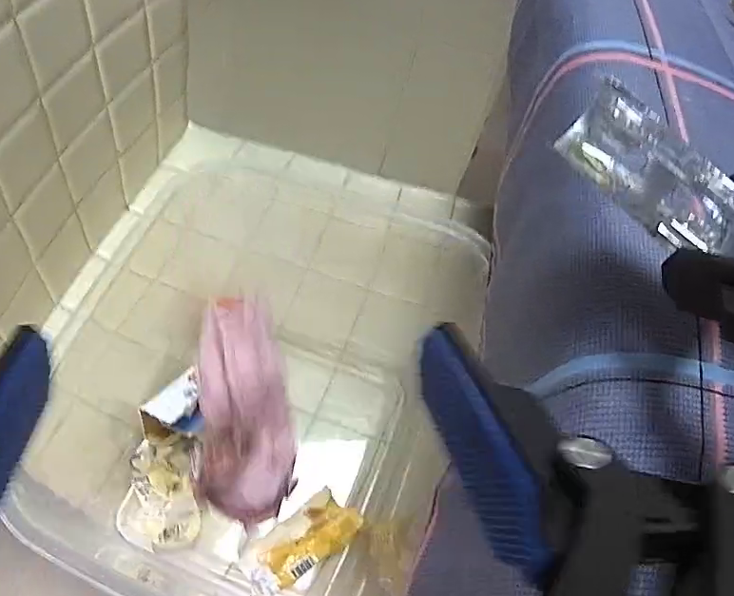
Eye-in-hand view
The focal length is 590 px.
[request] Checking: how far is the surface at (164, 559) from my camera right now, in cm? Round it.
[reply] 36 centimeters
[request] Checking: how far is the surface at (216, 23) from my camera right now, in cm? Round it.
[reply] 143 centimeters
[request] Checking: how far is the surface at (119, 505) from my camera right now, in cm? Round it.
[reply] 39 centimeters
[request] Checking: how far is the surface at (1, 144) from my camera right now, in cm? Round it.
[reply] 31 centimeters
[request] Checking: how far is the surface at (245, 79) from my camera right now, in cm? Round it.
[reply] 133 centimeters
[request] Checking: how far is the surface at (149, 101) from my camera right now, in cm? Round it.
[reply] 48 centimeters
